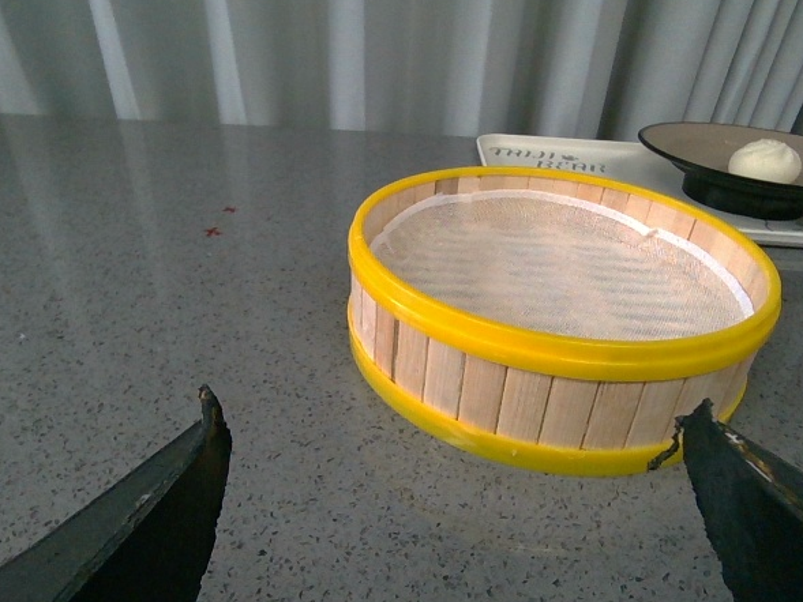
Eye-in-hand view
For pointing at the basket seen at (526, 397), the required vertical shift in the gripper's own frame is down.
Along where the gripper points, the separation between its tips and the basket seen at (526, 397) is 3.7 inches.
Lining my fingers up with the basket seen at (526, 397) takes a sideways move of 1.6 inches to the right.
